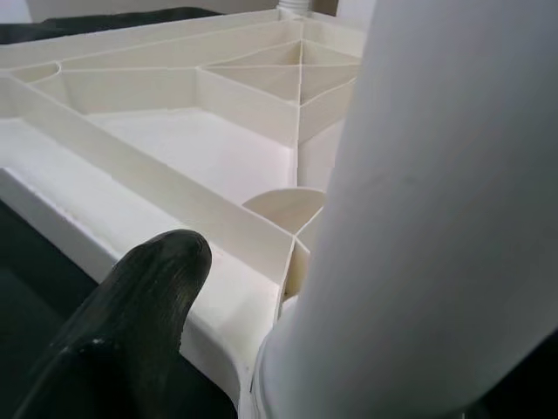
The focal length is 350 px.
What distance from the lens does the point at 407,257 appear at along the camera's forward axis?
0.07 metres

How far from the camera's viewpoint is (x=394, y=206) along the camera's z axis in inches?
2.55

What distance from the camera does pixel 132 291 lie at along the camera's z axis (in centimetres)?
6.6

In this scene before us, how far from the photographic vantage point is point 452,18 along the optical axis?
0.167 feet

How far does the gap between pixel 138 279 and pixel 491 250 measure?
0.217ft

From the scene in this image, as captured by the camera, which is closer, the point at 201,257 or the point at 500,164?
the point at 500,164

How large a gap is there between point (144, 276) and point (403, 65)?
60 millimetres

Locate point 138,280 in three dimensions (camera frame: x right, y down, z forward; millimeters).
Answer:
(-28, 15, 69)

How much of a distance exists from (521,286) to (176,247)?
0.07 m

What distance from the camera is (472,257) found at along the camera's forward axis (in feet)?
0.21

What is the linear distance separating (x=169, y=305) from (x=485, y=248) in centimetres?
6.1

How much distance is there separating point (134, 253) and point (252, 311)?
5.2 cm

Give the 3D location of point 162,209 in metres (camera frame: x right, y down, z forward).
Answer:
(-0.051, 0.002, 0.155)

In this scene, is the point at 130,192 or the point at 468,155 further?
the point at 130,192

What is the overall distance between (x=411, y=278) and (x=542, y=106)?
0.04 m

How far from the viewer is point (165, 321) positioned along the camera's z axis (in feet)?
0.23

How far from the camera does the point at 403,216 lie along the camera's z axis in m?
0.07

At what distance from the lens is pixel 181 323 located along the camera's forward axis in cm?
7.5

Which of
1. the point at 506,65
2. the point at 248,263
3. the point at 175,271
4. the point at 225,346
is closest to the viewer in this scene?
the point at 506,65

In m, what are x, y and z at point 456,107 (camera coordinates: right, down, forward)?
(0.028, -0.015, 0.055)

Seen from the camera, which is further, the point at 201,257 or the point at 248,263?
the point at 248,263

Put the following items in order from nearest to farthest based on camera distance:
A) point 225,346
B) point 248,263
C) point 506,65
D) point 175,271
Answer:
point 506,65 < point 175,271 < point 225,346 < point 248,263

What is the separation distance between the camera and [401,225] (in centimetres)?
6.7
